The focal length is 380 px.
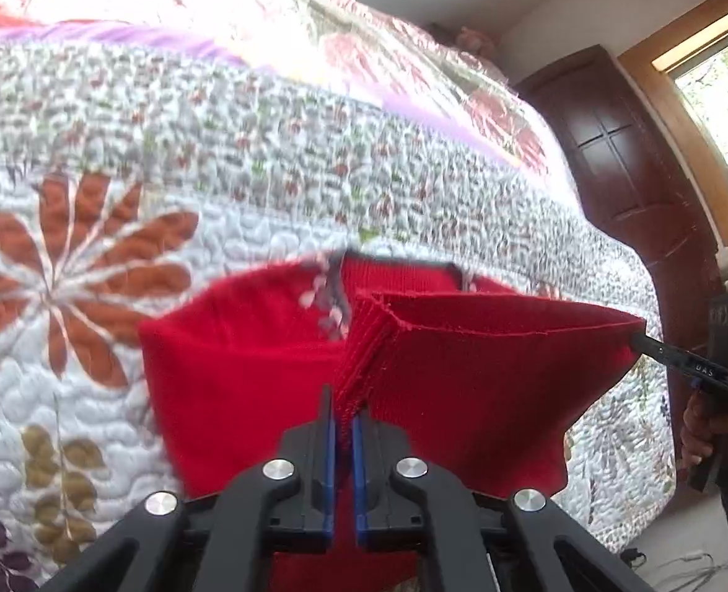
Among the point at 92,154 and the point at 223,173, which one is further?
the point at 223,173

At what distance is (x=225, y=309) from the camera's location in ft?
0.874

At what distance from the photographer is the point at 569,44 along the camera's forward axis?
1.387 meters

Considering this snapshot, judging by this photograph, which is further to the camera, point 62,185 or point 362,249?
point 362,249

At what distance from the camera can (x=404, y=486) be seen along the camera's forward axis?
75 mm

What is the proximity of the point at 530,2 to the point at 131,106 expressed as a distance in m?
2.223

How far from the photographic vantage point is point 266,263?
0.991ft

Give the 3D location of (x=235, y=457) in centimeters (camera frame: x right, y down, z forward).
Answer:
(-8.6, 11.0, 23.1)

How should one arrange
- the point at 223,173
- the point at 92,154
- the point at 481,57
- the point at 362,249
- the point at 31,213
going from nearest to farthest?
the point at 31,213
the point at 92,154
the point at 223,173
the point at 362,249
the point at 481,57

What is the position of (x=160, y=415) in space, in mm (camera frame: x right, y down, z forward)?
(-131, 78, 212)

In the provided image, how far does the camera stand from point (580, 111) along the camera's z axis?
4.280 feet

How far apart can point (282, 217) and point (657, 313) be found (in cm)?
96.6

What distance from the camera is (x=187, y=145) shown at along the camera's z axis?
27.4 cm

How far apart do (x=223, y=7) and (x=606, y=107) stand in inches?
58.20

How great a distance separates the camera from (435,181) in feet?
1.387

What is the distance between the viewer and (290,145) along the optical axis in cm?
33.2

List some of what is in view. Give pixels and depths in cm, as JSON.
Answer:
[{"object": "floral quilt", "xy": [31, 259], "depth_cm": 18.0}, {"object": "red knitted sweater", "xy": [243, 388], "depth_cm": 25.4}, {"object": "dark wooden door", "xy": [634, 172], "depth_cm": 114.0}]

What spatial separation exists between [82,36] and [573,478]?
854 millimetres
